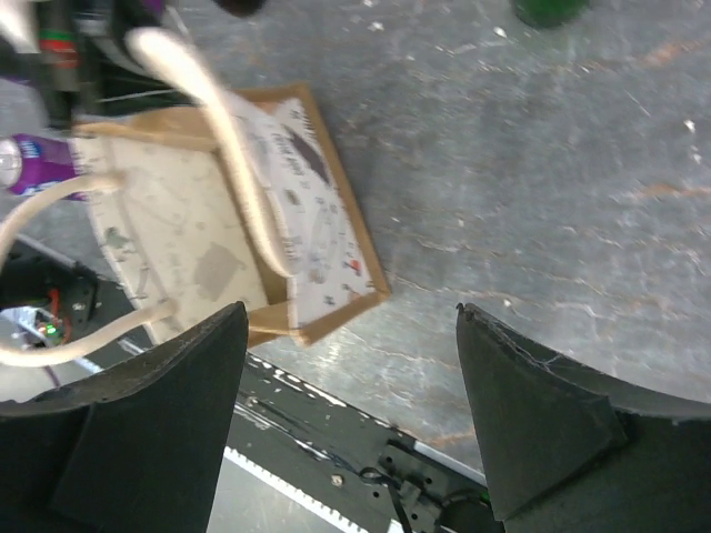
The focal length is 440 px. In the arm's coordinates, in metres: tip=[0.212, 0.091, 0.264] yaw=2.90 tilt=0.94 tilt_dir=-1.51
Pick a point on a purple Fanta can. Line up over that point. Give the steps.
Purple Fanta can: pixel (36, 163)
Going straight down, the gripper lands at: (461, 283)
Gap right in the image: about -0.404 m
Gap up in the image: about 0.120 m
Image right, in the arm's axes = (cos(yaw), sin(yaw)) = (cos(2.90), sin(2.90)) = (-0.971, 0.239)
Image up, in the arm's axes = (-sin(yaw), cos(yaw)) = (-0.239, -0.971)
Move = gap right * image right + gap up * image up = -0.404 * (-0.971, 0.239) + 0.120 * (-0.239, -0.971) = (0.364, -0.213) m
Goal = tip + move = (0.212, 0.091) + (0.364, -0.213) = (0.576, -0.122) m
Distance to move = sqrt(0.364^2 + (-0.213)^2) = 0.422 m
Lined up already (within 0.02 m)? 0.422 >= 0.02, so no
